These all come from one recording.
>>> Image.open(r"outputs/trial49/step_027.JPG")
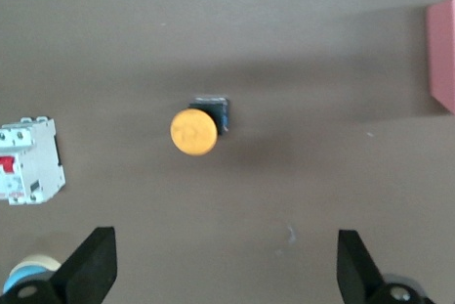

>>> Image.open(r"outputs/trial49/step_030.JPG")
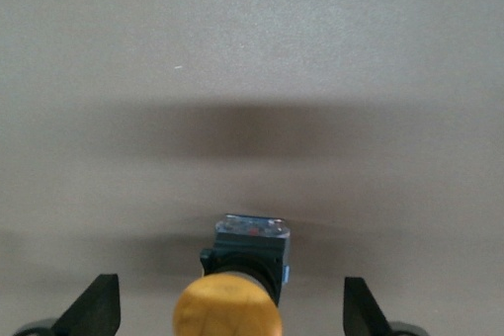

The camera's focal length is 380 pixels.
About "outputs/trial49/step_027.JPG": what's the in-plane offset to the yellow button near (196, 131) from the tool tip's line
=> Left by 0.036 m / up by 0.018 m
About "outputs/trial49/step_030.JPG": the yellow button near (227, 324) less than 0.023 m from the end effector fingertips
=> No
